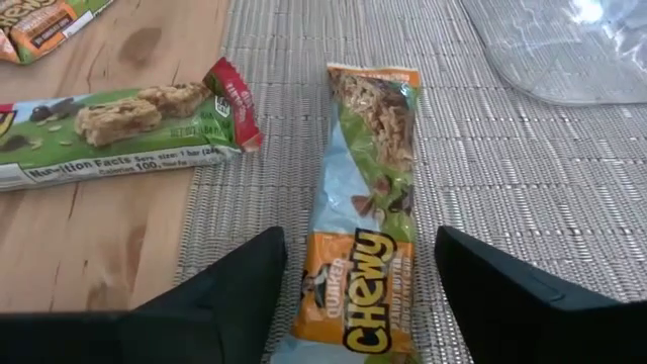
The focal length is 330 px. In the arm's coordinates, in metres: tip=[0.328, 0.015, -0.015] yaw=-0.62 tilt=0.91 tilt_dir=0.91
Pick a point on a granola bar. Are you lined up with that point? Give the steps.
Granola bar: at (366, 243)
Where the gripper would land if lowered straight down: (361, 239)
Gap right in the picture ≈ -0.001 m
Gap up in the picture ≈ -0.008 m
Picture right, in the arm's axes = (cos(yaw), sin(yaw)) = (cos(-0.62), sin(-0.62)) = (0.814, -0.581)
Picture up, in the arm's axes = (-sin(yaw), cos(yaw)) = (0.581, 0.814)
Move = gap right × picture right + gap up × picture up = -0.001 × (0.814, -0.581) + (-0.008) × (0.581, 0.814) = (-0.005, -0.006) m
New position = tip + move = (0.328, 0.015) + (-0.005, -0.006) = (0.323, 0.009) m
Distance to move = √((-0.005)² + (-0.006)²) = 0.008 m
Lined up (within 0.02 m)? 0.008 < 0.02, so yes
